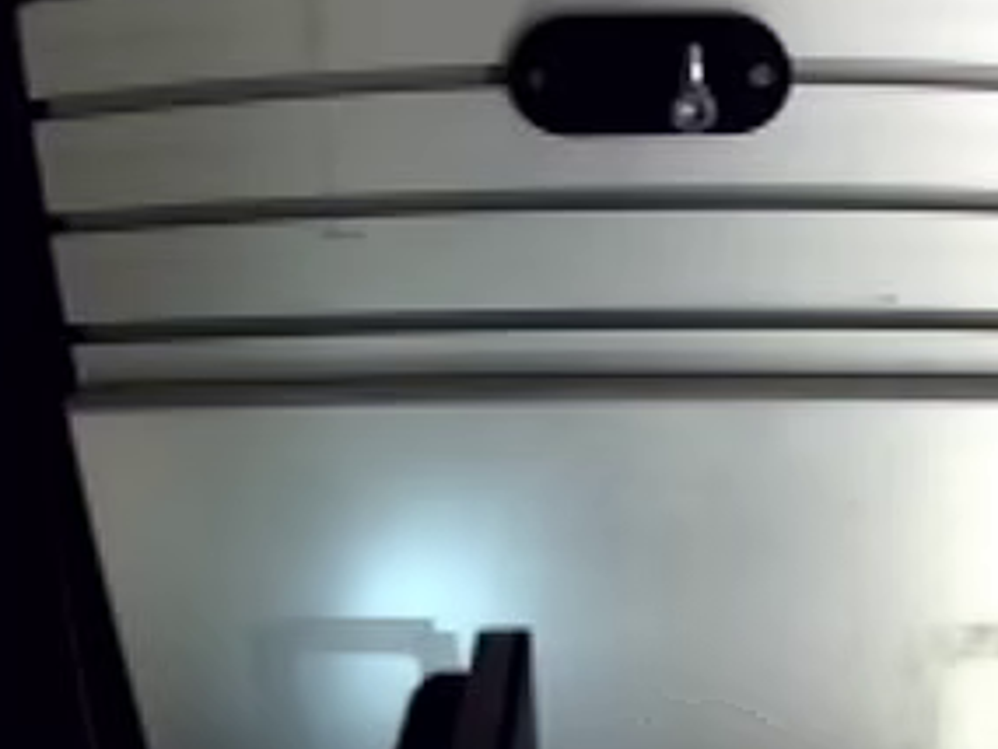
Find which of the desk at (901, 530) and the black oval holder at (586, 78) lies farther from the camera.
[A] the desk
[B] the black oval holder
A

What's the end-to-end length of the black oval holder at (586, 78)?
[A] 196mm
[B] 58mm
[C] 359mm
[D] 107mm
D

